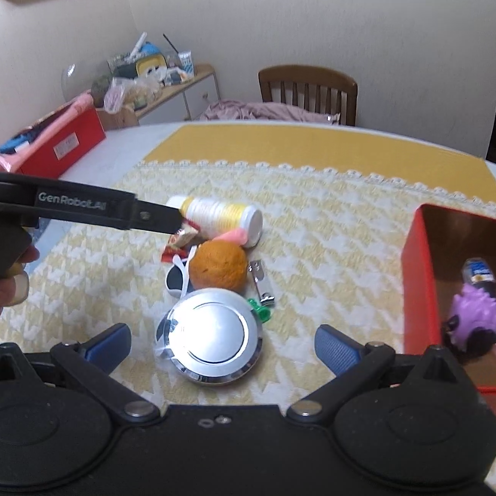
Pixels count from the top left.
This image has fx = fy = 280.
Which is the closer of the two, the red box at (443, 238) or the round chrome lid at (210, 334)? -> The round chrome lid.
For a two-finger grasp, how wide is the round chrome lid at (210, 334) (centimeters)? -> 7.4 cm.
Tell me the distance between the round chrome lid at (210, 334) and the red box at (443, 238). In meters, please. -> 0.261 m.
